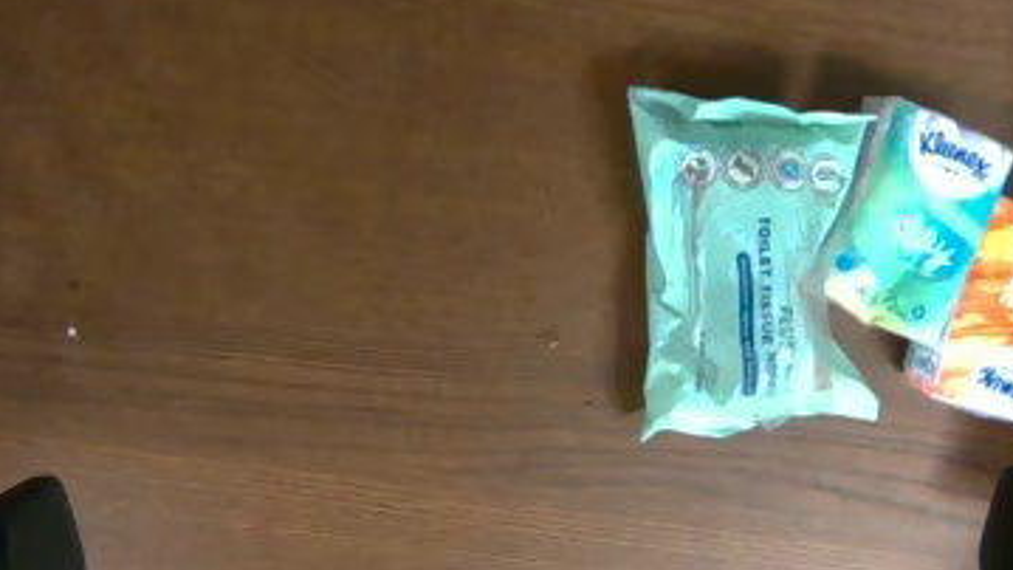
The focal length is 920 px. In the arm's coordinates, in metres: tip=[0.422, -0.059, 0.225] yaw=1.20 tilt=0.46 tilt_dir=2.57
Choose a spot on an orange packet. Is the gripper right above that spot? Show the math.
Orange packet: at (1003, 371)
Going straight down, the gripper lands at: (467, 291)
Offset right in the image: about 0.190 m
Offset up in the image: about -0.025 m
Image right, in the arm's axes = (cos(yaw), sin(yaw)) = (cos(1.20), sin(1.20)) = (0.362, 0.932)
Image up, in the arm's axes = (-sin(yaw), cos(yaw)) = (-0.932, 0.362)
Move = offset right * image right + offset up * image up = 0.190 * (0.362, 0.932) + (-0.025) * (-0.932, 0.362) = (0.092, 0.168) m
Target = tip + move = (0.422, -0.059) + (0.092, 0.168) = (0.514, 0.109) m
Length of the move = sqrt(0.092^2 + 0.168^2) = 0.192 m
Lined up (within 0.02 m)? 0.192 >= 0.02, so no
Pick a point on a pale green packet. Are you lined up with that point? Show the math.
Pale green packet: at (746, 159)
Going straight down, the gripper lands at: (467, 291)
Offset right in the image: about 0.091 m
Offset up in the image: about 0.048 m
Image right, in the arm's axes = (cos(yaw), sin(yaw)) = (cos(1.20), sin(1.20)) = (0.362, 0.932)
Image up, in the arm's axes = (-sin(yaw), cos(yaw)) = (-0.932, 0.362)
Move = offset right * image right + offset up * image up = 0.091 * (0.362, 0.932) + 0.048 * (-0.932, 0.362) = (-0.012, 0.102) m
Target = tip + move = (0.422, -0.059) + (-0.012, 0.102) = (0.410, 0.043) m
Length of the move = sqrt((-0.012)^2 + 0.102^2) = 0.103 m
Lined up (within 0.02 m)? 0.103 >= 0.02, so no
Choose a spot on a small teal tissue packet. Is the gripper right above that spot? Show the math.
Small teal tissue packet: at (915, 215)
Going straight down, the gripper lands at: (467, 291)
Offset right in the image: about 0.151 m
Offset up in the image: about 0.030 m
Image right, in the arm's axes = (cos(yaw), sin(yaw)) = (cos(1.20), sin(1.20)) = (0.362, 0.932)
Image up, in the arm's axes = (-sin(yaw), cos(yaw)) = (-0.932, 0.362)
Move = offset right * image right + offset up * image up = 0.151 * (0.362, 0.932) + 0.030 * (-0.932, 0.362) = (0.027, 0.152) m
Target = tip + move = (0.422, -0.059) + (0.027, 0.152) = (0.449, 0.093) m
Length of the move = sqrt(0.027^2 + 0.152^2) = 0.154 m
Lined up (within 0.02 m)? 0.154 >= 0.02, so no
